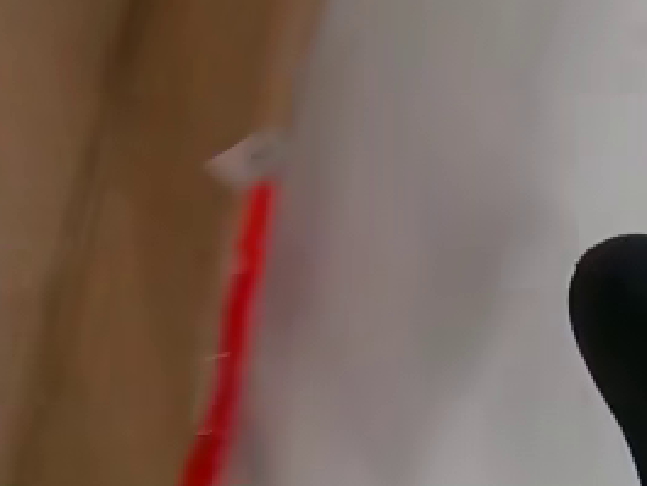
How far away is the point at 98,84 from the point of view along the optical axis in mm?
165

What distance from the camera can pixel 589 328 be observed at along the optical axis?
0.330ft

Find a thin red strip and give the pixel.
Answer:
(230,335)

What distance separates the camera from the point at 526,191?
0.456 feet

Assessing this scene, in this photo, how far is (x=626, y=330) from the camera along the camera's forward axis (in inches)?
3.66

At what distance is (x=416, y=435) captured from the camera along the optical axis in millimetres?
146

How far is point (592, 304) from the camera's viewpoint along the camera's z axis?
0.10 meters
